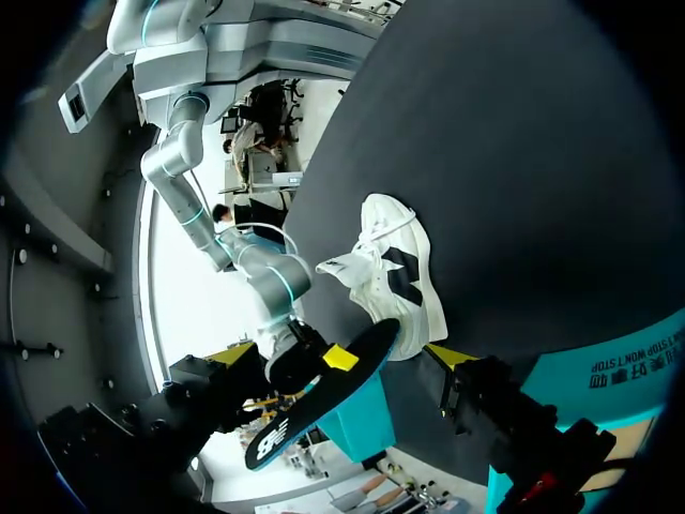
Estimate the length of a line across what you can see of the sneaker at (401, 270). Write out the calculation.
Actual size ≈ 14.5 cm
Endpoints: (361, 305), (430, 247)
Size in pixels = √((430 - 361)² + (305 - 247)²) = 90 px
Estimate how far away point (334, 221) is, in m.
0.645
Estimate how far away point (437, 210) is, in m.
0.322
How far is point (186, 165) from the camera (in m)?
0.449
